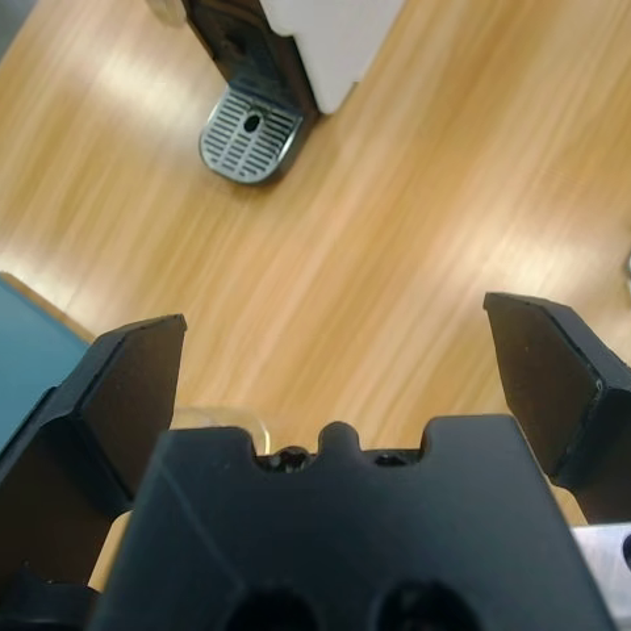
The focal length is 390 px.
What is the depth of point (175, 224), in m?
0.374
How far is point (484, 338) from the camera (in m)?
0.311
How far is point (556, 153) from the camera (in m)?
0.315
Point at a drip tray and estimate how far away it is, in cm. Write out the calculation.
Location: (249, 134)
Endpoints: (233, 179), (263, 100)
Apparent size = √((263 - 233)² + (179 - 100)²) = 85 px
True size ≈ 7.3 cm
Depth = focal length · true size / apparent size = 390 · 7.3 / 85 = 33.5 cm
